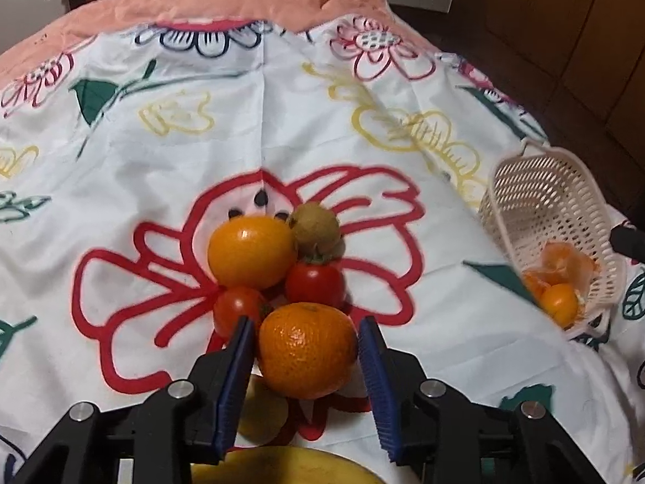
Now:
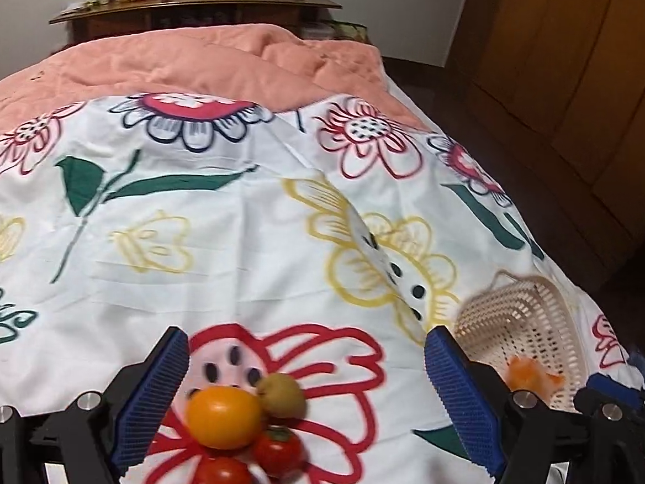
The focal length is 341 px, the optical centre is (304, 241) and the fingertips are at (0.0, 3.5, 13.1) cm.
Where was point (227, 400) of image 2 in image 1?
[254, 227]
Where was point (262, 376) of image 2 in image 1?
[291, 215]
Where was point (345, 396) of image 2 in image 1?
[385, 229]
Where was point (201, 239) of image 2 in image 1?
[223, 106]
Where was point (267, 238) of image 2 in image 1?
[289, 103]
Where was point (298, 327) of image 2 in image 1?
[327, 169]
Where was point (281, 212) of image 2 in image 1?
[301, 85]
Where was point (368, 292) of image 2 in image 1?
[395, 140]
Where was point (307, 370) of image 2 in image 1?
[341, 206]
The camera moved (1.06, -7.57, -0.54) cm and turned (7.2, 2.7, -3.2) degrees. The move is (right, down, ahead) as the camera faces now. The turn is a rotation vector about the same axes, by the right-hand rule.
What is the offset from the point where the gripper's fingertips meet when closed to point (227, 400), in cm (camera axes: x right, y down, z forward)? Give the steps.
In image 1: (254, 227)
Lens distortion: too large to triangulate
Depth by eye: about 16.8 cm
Right of the camera: about -4.2 cm
Down from the camera: about 8.7 cm
From the fingertips = (right, down, depth) - fingertips = (-4.2, 8.7, 16.8) - (0.0, 3.5, 13.1) = (-4.2, 5.2, 3.7) cm
Would closing now pinch that exact spot? no
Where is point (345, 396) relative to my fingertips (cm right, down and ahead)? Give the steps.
In image 1: (385, 229)
Lens distortion: too large to triangulate
Depth by eye: about 19.1 cm
Right of the camera: about 2.5 cm
Down from the camera: about 9.5 cm
From the fingertips = (right, down, depth) - fingertips = (2.5, 9.5, 19.1) - (0.0, 3.5, 13.1) = (2.5, 6.0, 6.0) cm
Would closing now pinch that exact spot? no
